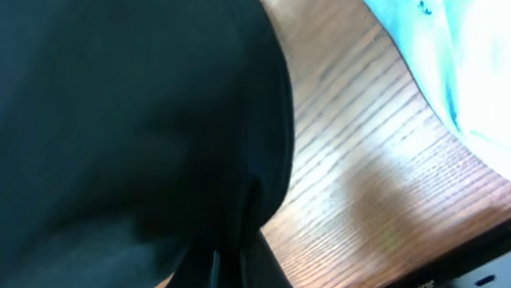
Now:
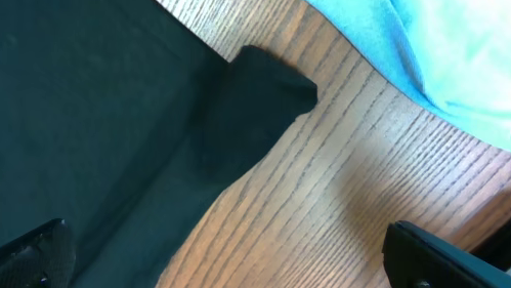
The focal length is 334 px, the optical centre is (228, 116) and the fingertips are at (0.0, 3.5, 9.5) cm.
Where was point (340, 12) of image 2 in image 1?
[408, 42]
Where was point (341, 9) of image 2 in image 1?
[410, 39]
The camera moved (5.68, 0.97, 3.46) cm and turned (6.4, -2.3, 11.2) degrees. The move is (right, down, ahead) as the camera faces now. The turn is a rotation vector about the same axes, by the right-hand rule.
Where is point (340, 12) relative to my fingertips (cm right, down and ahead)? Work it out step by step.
Match in image 1: (408, 42)
Lens distortion: small
With the camera's turn undone = (408, 42) rotated by (-6.4, 2.3, -11.2) degrees = (407, 44)
Parallax in x = 407 − 340 = 67 px
Pixels from centre = 407 − 228 = 179 px
Depth = (focal length × move right − pixels from centre × move ahead) ÷ parallax = (334 × 5.68 − 179 × 3.46) ÷ 67 = (1897.12 − 619.34) ÷ 67 = 1277.78 ÷ 67 = 19.1 cm
Right of the camera = (x − centre x) × depth ÷ focal length = (340 − 228) × 19.1 ÷ 334 = 6.4 cm
Down from the camera = (y − centre y) × depth ÷ focal length = (12 − 116) × 19.1 ÷ 334 = -5.9 cm
From the fingertips = (right, down, depth) − fingertips = (6.4, -5.9, 19.1) − (0.0, 3.5, 9.5) = (6.4, -9.4, 9.6) cm
Between the fingers? no
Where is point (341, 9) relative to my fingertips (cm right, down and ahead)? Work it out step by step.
Match in image 1: (410, 39)
Lens distortion: small
With the camera's turn undone = (410, 39) rotated by (-6.4, 2.3, -11.2) degrees = (408, 41)
Parallax in x = 408 − 341 = 67 px
Pixels from centre = 408 − 228 = 180 px
Depth = (focal length × move right − pixels from centre × move ahead) ÷ parallax = (334 × 5.68 − 180 × 3.46) ÷ 67 = (1897.12 − 622.8) ÷ 67 = 1274.32 ÷ 67 = 19.0 cm
Right of the camera = (x − centre x) × depth ÷ focal length = (341 − 228) × 19.0 ÷ 334 = 6.4 cm
Down from the camera = (y − centre y) × depth ÷ focal length = (9 − 116) × 19.0 ÷ 334 = -6.1 cm
From the fingertips = (right, down, depth) − fingertips = (6.4, -6.1, 19.0) − (0.0, 3.5, 9.5) = (6.4, -9.6, 9.5) cm
Between the fingers? no
